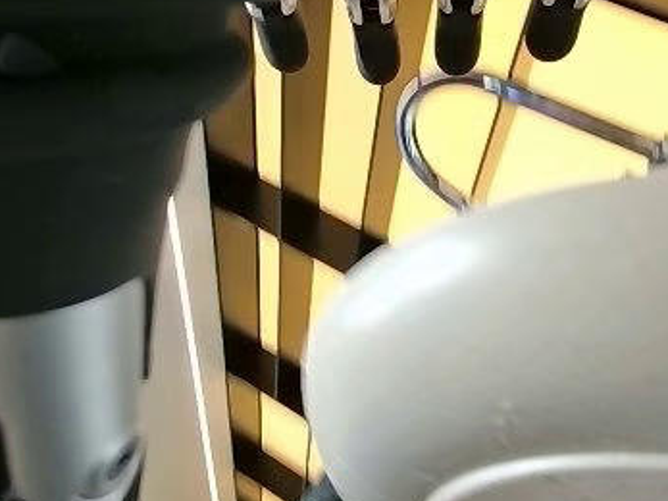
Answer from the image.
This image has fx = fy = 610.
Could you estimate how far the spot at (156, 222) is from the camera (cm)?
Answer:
7.1 cm
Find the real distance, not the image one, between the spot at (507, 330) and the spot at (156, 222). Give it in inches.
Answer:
3.4 in
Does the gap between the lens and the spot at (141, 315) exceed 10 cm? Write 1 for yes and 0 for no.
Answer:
0
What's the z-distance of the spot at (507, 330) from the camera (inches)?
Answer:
5.2 in
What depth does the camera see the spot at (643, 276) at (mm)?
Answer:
115 mm
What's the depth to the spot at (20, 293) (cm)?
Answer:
6.7 cm
